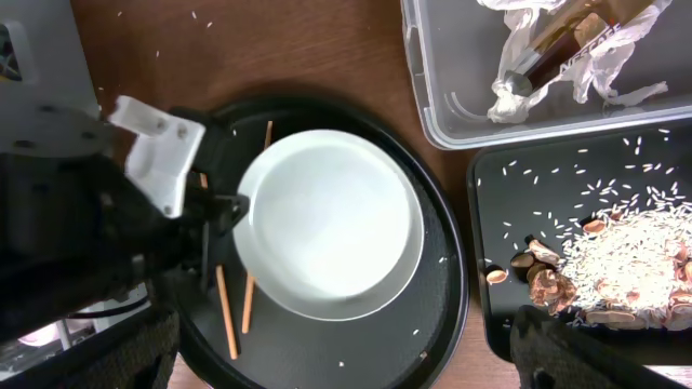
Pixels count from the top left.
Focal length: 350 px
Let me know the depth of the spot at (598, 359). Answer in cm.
~6.5 centimeters

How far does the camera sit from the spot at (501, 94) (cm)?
~28.1 centimeters

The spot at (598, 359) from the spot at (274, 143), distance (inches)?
~12.7 inches

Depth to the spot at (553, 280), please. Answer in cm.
~29.3 centimeters

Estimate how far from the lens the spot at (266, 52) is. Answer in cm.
~35.3 centimeters

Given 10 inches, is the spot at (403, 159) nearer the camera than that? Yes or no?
no

